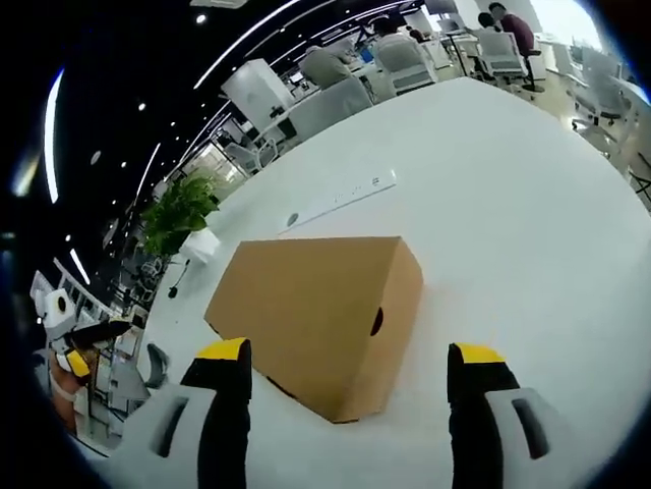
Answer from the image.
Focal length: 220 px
3D distance between the surface at <377, 395> and the surface at <291, 287> = 13.4 cm
3D distance between the surface at <178, 366> and the surface at <311, 79> = 278.2 cm
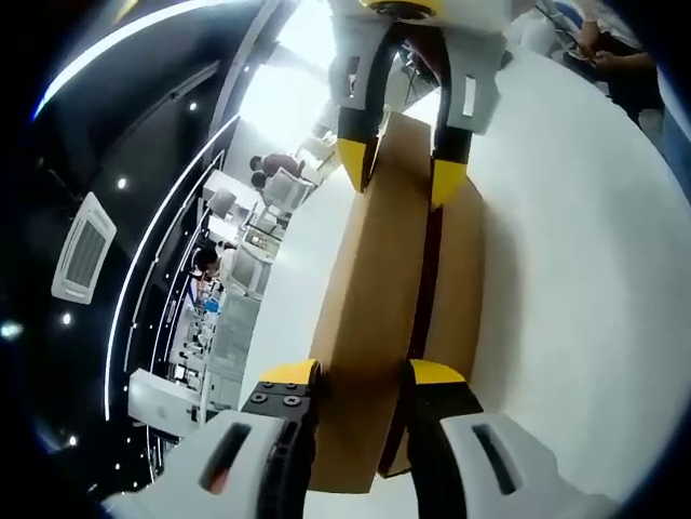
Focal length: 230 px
3D distance between the surface at <192, 119> and the surface at <347, 159> = 475.1 cm
3D distance between the surface at <324, 391> and the surface at <468, 97> = 17.3 cm
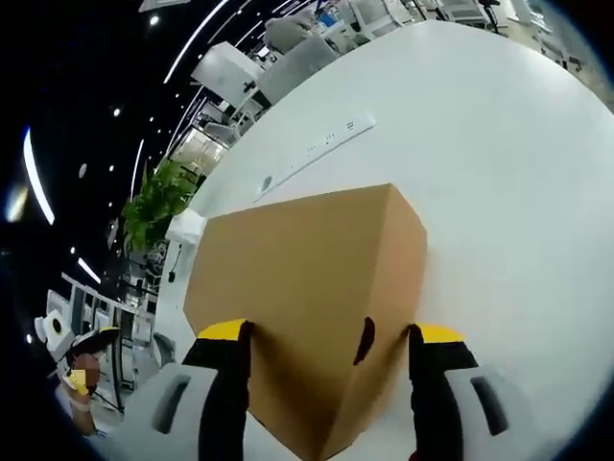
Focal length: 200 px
3D distance between the surface at <149, 264> and the surface at <210, 127> = 359.9 cm
3D distance between the surface at <401, 342> and the surface at <451, 161> = 17.8 cm
